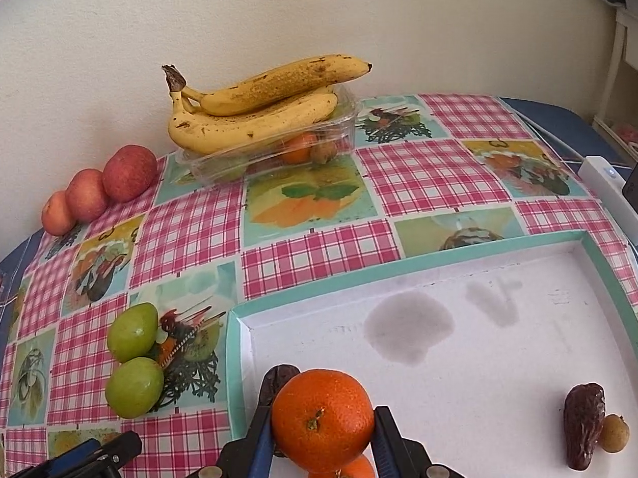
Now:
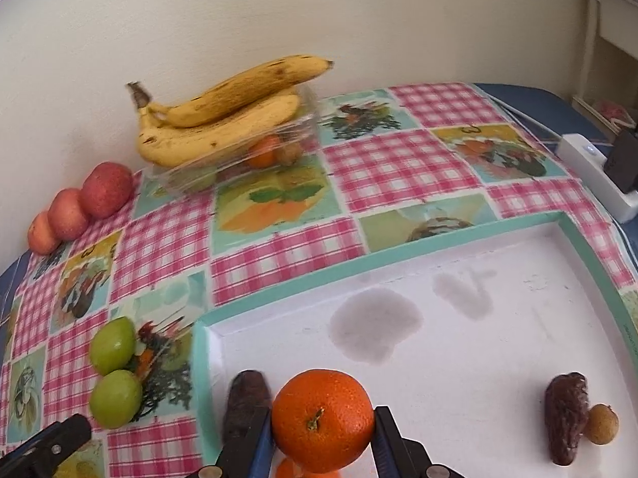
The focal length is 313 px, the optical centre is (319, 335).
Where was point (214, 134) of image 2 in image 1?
[250, 125]
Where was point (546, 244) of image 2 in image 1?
[568, 260]
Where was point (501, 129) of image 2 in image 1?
[527, 145]
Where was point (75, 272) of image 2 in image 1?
[92, 254]
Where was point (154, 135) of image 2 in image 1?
[187, 120]
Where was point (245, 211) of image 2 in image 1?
[277, 204]
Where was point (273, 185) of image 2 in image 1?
[306, 181]
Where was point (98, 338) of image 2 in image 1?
[118, 323]
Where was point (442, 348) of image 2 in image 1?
[472, 353]
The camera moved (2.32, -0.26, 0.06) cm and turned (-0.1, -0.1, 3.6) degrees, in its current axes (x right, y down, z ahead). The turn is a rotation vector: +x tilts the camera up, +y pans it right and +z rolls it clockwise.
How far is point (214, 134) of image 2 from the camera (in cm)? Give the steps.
In image 1: (250, 125)
Lens distortion: too large to triangulate
Depth by eye: about 23.5 cm
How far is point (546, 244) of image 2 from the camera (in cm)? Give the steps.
In image 1: (568, 260)
Lens distortion: too large to triangulate
Depth by eye: about 19.7 cm
